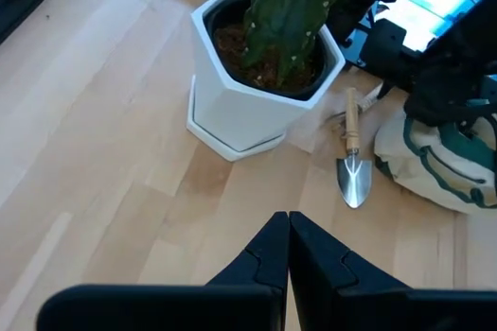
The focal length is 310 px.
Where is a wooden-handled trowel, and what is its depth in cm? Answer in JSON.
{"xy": [354, 168], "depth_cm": 41.1}
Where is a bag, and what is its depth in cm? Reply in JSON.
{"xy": [438, 160], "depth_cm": 33.7}
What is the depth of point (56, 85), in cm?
33.8
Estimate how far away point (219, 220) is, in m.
0.34
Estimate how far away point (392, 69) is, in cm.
37.5
